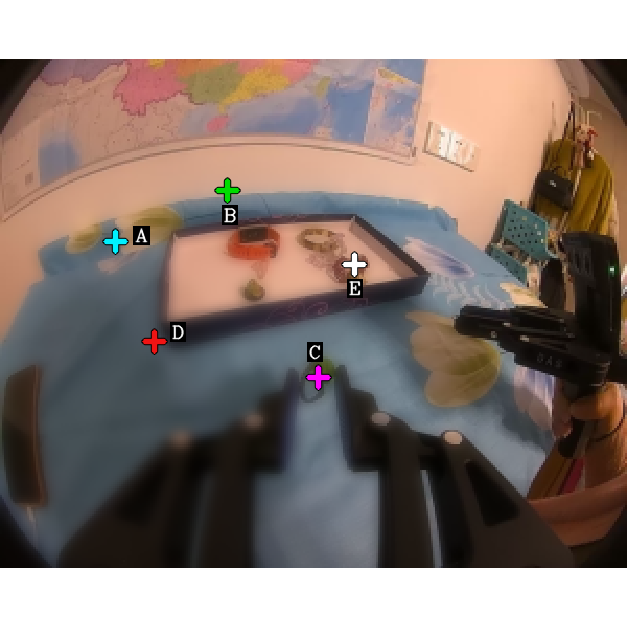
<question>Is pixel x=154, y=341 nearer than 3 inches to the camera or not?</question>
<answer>No</answer>
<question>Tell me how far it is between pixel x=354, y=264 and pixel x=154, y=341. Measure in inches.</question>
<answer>Just about 10.0 inches.</answer>
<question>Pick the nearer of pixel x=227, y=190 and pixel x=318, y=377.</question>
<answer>Pixel x=318, y=377, it seems.</answer>
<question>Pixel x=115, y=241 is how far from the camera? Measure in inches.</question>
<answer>Estimated at 11.4 inches.</answer>
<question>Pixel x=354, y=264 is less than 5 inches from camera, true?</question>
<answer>No</answer>
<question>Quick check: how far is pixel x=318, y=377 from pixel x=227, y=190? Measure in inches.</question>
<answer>It's about 14.6 inches.</answer>
